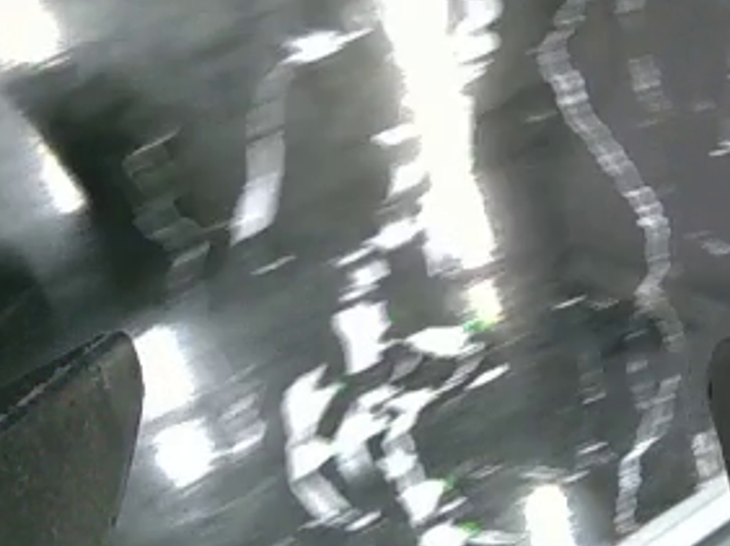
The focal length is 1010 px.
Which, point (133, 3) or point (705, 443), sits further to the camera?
point (705, 443)

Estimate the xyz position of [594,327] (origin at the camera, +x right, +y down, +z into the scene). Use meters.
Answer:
(0.056, 0.013, 0.244)

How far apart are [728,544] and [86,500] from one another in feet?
0.716

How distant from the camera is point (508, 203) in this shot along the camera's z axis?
0.737ft

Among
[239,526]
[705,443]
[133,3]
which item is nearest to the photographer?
[133,3]

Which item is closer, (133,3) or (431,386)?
(133,3)

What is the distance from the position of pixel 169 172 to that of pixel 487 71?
72 millimetres

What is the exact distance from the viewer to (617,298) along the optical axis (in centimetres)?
24.6

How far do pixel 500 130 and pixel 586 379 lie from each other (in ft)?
0.224

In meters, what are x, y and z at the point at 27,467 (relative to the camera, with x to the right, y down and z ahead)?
(-0.035, 0.020, 0.110)

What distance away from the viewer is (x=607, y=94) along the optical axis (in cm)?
23.1

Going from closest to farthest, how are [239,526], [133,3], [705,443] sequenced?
[133,3] < [239,526] < [705,443]

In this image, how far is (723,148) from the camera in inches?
9.91

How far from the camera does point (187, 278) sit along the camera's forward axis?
0.639ft

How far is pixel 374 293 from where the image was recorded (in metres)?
0.214

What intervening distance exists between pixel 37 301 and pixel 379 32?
0.271 feet

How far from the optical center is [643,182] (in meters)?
0.242

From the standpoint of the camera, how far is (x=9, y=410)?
4.53 inches

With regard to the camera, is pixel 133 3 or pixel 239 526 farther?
pixel 239 526

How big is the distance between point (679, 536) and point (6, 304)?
190 millimetres

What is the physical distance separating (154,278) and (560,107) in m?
0.098

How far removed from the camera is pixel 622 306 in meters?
0.247

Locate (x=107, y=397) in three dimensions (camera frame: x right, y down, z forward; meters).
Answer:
(-0.033, 0.016, 0.135)
